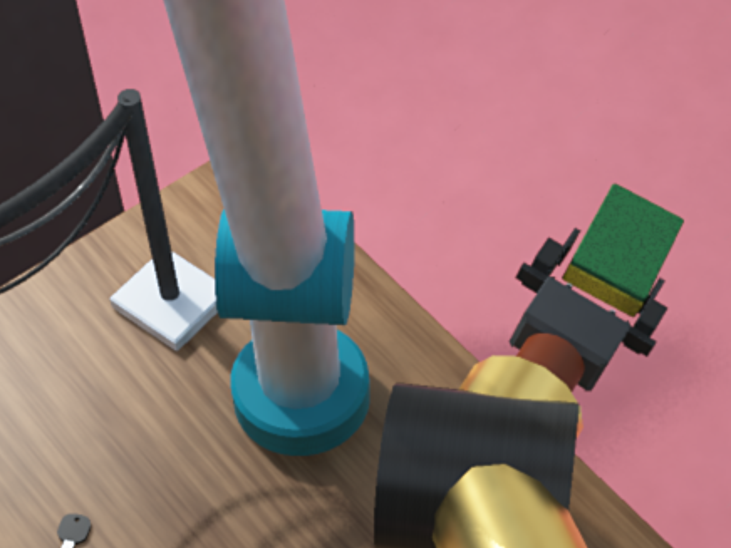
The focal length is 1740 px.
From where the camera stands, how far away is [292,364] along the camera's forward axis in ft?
4.09

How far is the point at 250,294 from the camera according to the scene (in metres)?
1.17

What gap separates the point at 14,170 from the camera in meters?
1.81

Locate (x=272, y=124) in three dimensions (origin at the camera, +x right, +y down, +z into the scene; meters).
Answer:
(-0.052, -0.083, 0.970)

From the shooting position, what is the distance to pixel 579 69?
252.3 cm

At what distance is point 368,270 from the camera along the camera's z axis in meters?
1.41

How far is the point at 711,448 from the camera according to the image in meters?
2.13

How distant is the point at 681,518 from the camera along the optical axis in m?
2.07

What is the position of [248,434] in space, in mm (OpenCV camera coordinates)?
(-88, 122, 1315)

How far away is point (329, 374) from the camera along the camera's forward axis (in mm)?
1280

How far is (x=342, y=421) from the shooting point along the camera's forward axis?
4.234ft
